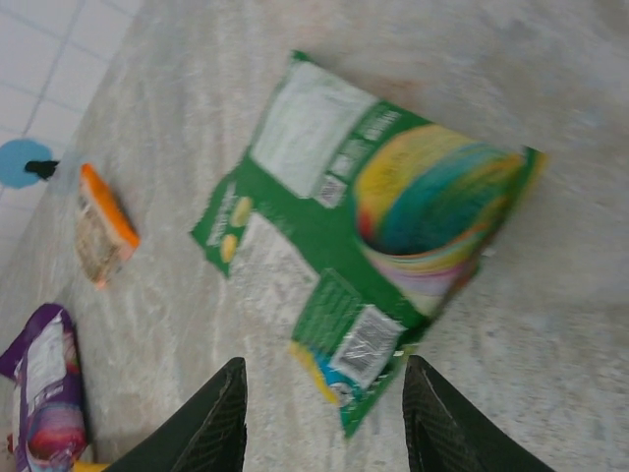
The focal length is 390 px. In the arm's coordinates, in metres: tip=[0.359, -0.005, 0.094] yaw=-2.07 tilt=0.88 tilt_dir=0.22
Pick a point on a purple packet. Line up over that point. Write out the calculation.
Purple packet: at (40, 361)
Going straight down, the gripper lands at: (450, 346)
Gap right in the image ≈ -0.402 m
Gap up in the image ≈ -0.042 m
Image right, in the arm's axes = (cos(yaw), sin(yaw)) = (cos(-2.07), sin(-2.07)) = (-0.479, -0.878)
Image up, in the arm's axes = (-sin(yaw), cos(yaw)) = (0.878, -0.479)
Move = gap right × image right + gap up × image up = -0.402 × (-0.479, -0.878) + (-0.042) × (0.878, -0.479) = (0.156, 0.373) m
Target = tip + move = (0.359, -0.005) + (0.156, 0.373) = (0.515, 0.368) m
Length of the move = √(0.156² + 0.373²) = 0.404 m
Lined up before the move (within 0.02 m)? 0.404 ≥ 0.02, so no
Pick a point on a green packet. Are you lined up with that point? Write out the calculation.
Green packet: at (359, 210)
Going straight down, the gripper lands at: (450, 346)
Gap right in the image ≈ -0.022 m
Gap up in the image ≈ 0.054 m
Image right, in the arm's axes = (cos(yaw), sin(yaw)) = (cos(-2.07), sin(-2.07)) = (-0.479, -0.878)
Image up, in the arm's axes = (-sin(yaw), cos(yaw)) = (0.878, -0.479)
Move = gap right × image right + gap up × image up = -0.022 × (-0.479, -0.878) + 0.054 × (0.878, -0.479) = (0.058, -0.007) m
Target = tip + move = (0.359, -0.005) + (0.058, -0.007) = (0.417, -0.012) m
Length of the move = √(0.058² + (-0.007)²) = 0.058 m
Lined up (within 0.02 m)? 0.058 ≥ 0.02, so no
